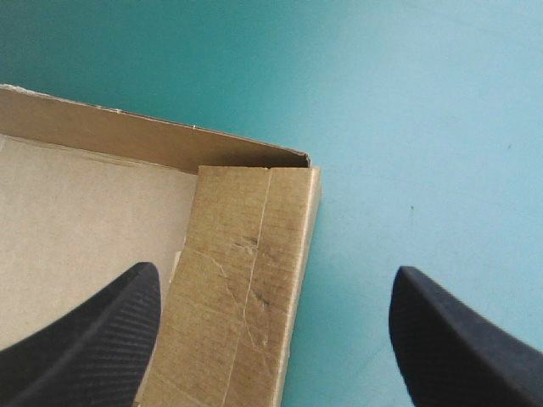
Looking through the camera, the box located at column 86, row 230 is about 338 millimeters away.
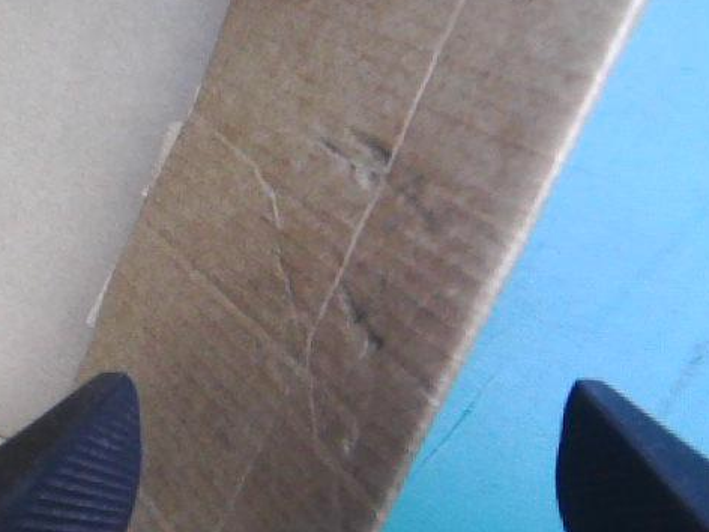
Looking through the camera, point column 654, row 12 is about 213 millimeters away.
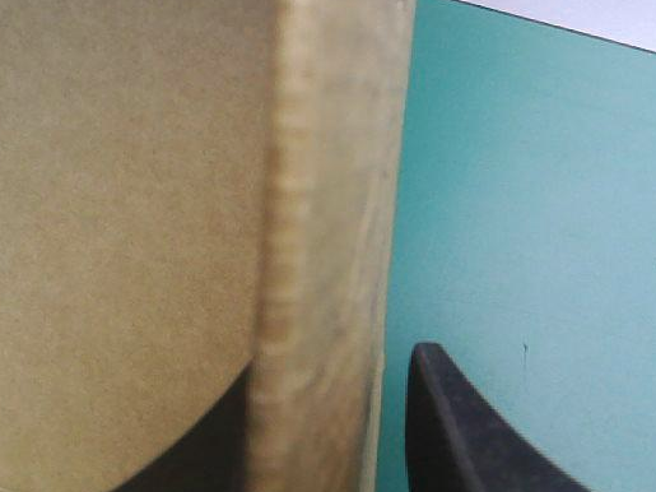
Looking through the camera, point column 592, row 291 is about 352 millimeters away.
